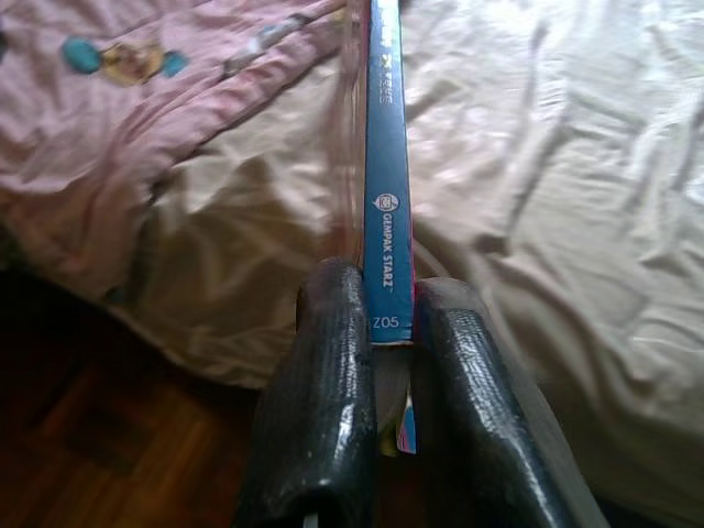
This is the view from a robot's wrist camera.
how far away is the thin blue-spined packet at pixel column 386, row 175 from the surface at column 479, row 356
A rough figure will do. Answer: They're about 0.05 m apart.
how far away is the surface at column 191, row 61 from the surface at column 443, row 234
A rough figure will do. Answer: I'd say 0.35 m.
Between the surface at column 94, row 233 and the surface at column 560, row 101, how much farther out is the latter? A rough figure will do. Answer: The surface at column 560, row 101 is 0.11 m farther back.
Find the real distance, not the image one, between the surface at column 393, row 145 and the surface at column 560, row 101. A rough figure will do. Answer: Estimated: 0.53 m.
